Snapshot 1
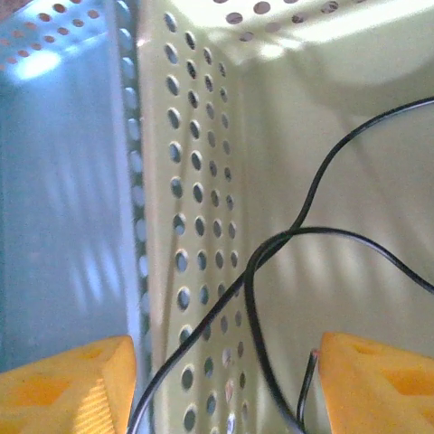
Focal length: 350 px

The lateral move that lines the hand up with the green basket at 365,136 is 0.071 metres right.
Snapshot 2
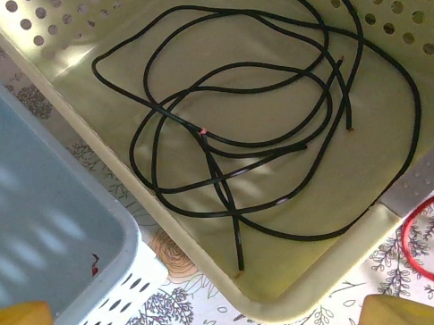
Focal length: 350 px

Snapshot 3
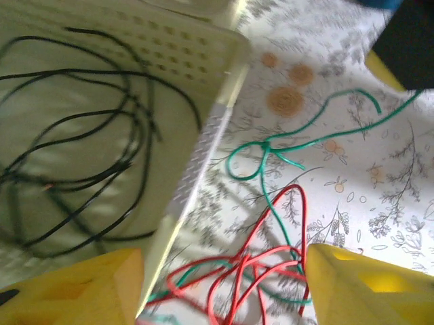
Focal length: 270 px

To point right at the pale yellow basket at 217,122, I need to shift 0.003 metres left and 0.022 metres up.
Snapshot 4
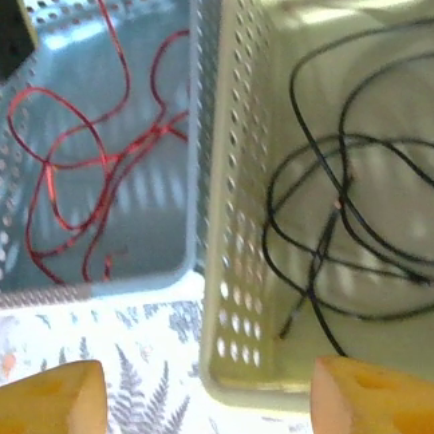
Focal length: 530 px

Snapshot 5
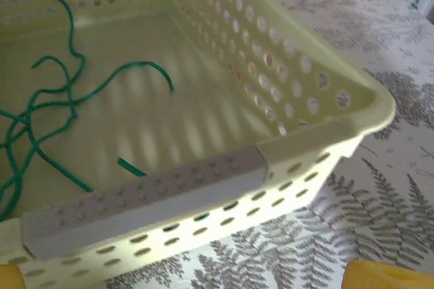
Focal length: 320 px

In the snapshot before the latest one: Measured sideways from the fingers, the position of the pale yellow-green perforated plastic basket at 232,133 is 0.018 metres right.
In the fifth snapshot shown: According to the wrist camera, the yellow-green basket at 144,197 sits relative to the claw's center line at 0.019 metres up.
